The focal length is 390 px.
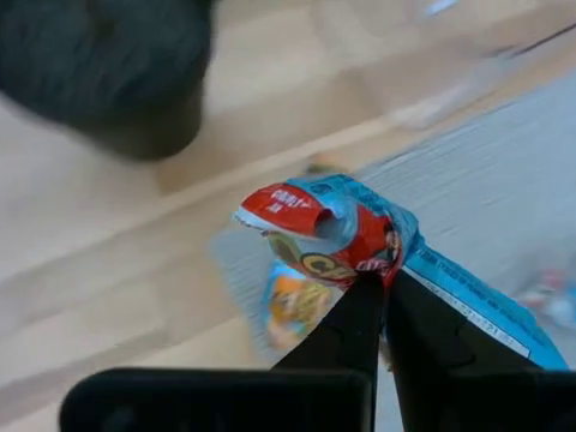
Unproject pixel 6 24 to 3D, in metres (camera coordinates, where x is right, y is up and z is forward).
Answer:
(-0.127, 0.087, 0.190)

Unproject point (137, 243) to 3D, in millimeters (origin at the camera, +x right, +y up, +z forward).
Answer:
(-94, -17, 255)

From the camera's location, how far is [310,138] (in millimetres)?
286

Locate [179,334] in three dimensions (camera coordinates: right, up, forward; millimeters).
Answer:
(-65, -71, 241)

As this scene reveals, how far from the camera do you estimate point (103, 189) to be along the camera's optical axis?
263 mm

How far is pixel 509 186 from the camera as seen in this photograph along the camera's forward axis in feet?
0.935

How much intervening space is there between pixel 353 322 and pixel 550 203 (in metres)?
0.288

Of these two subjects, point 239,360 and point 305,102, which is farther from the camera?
point 305,102

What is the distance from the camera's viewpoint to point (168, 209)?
0.862ft

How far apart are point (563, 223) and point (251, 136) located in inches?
9.73

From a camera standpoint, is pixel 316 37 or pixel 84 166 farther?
pixel 316 37

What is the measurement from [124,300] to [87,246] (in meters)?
0.041

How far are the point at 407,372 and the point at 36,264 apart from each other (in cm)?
24.9

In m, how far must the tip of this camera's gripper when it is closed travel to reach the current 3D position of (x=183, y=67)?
0.140

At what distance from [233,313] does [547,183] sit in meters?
0.258

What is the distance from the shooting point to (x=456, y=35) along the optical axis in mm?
322

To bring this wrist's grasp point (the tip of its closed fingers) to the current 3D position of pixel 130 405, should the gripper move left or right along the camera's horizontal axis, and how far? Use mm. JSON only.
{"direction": "left", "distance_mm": 36}

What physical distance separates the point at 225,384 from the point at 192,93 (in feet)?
0.598

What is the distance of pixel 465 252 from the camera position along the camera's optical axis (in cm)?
26.8

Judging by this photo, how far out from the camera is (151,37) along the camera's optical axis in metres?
0.194

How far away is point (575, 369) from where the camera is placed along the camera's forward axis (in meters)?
0.247

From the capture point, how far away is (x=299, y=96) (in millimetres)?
296

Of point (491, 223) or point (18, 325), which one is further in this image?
point (491, 223)

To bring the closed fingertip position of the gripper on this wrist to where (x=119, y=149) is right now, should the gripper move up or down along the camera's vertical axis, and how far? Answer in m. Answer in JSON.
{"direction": "up", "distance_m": 0.059}

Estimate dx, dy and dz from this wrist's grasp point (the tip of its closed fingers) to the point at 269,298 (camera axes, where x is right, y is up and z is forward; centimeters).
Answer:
(-3.3, -3.2, 14.2)
